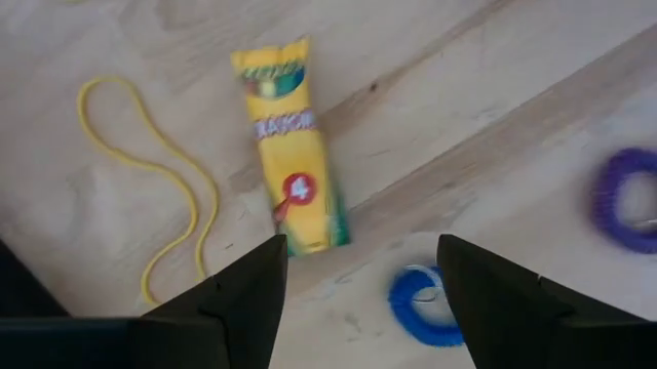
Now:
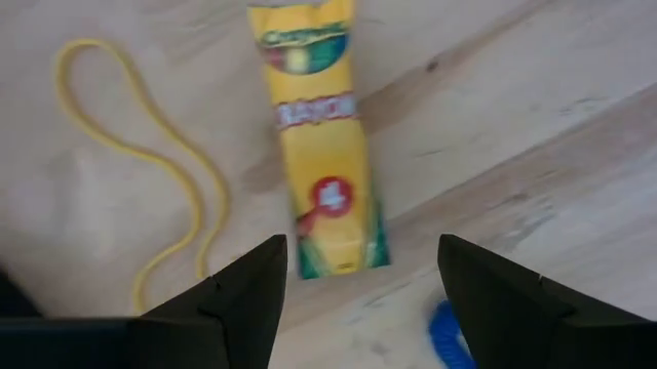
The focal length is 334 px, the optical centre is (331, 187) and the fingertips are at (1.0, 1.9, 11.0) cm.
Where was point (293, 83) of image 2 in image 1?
[265, 105]
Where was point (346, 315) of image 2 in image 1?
[321, 290]
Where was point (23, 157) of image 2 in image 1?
[47, 173]
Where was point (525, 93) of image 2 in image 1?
[446, 104]
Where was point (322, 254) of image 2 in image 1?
[295, 236]
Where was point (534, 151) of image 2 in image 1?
[457, 148]
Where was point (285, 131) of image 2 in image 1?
[261, 141]
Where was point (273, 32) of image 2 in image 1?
[249, 68]
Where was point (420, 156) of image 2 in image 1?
[370, 156]
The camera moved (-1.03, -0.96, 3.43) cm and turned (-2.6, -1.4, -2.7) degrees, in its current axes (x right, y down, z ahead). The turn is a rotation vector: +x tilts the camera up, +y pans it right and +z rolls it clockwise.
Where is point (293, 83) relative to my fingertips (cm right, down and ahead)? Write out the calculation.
Match in image 1: (265, 105)
Lens distortion: small
Without the rotation = (265, 105) rotated by (2.6, 1.4, 2.7) degrees = (277, 86)
Shift in x = 277 - 293 = -16 px
Pixels from centre = 277 - 331 = -54 px
Depth = (focal length × move right - pixels from centre × move ahead) / shift = (334 × (-1.03) - (-54) × 3.43) / (-16) = (-344.02 - (-185.22)) / (-16) = -158.8 / (-16) = 9.9 cm
Right of the camera = (x - centre x) × depth / focal length = (293 - 331) × 9.9 / 334 = -1.1 cm
Down from the camera = (y - centre y) × depth / focal length = (83 - 187) × 9.9 / 334 = -3.1 cm
Offset = (right, down, depth) - fingertips = (-1.1, -3.1, 9.9) - (1.0, 1.9, 11.0) = (-2.1, -5.0, -1.1) cm
Between the fingers? no
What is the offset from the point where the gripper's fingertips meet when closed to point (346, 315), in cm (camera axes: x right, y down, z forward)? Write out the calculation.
Match in image 1: (321, 290)
Lens distortion: small
Without the rotation = (321, 290) rotated by (2.6, 1.4, 2.7) degrees = (325, 273)
Shift in y = 273 - 315 = -42 px
Pixels from centre = 273 - 187 = 86 px
Depth = (focal length × move down - pixels from centre × move ahead) / shift = (334 × (-0.96) - 86 × 3.43) / (-42) = (-320.64 - 294.98) / (-42) = -615.62 / (-42) = 14.7 cm
Right of the camera = (x - centre x) × depth / focal length = (346 - 331) × 14.7 / 334 = 0.7 cm
Down from the camera = (y - centre y) × depth / focal length = (315 - 187) × 14.7 / 334 = 5.6 cm
Offset = (right, down, depth) - fingertips = (0.7, 5.6, 14.7) - (1.0, 1.9, 11.0) = (-0.3, 3.7, 3.7) cm
Between the fingers? no
